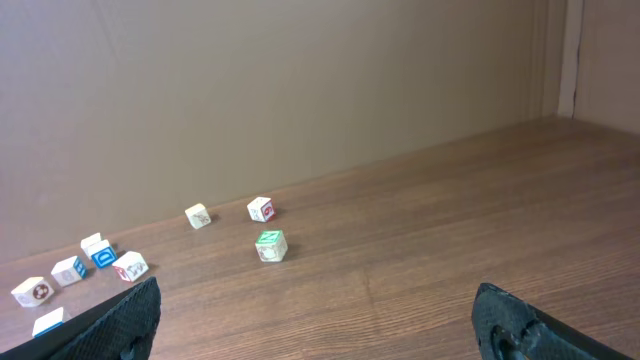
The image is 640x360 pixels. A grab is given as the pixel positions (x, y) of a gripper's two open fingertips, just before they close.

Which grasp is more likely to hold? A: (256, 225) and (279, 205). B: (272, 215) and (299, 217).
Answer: A

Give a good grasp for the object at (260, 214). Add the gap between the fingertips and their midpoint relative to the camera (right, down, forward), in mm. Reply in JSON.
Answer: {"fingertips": [[253, 223], [277, 206]], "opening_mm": 54, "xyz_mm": [-84, 59, 534]}

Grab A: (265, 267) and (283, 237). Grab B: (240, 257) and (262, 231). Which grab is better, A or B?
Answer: A

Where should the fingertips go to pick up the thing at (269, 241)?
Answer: [[254, 262], [293, 242]]

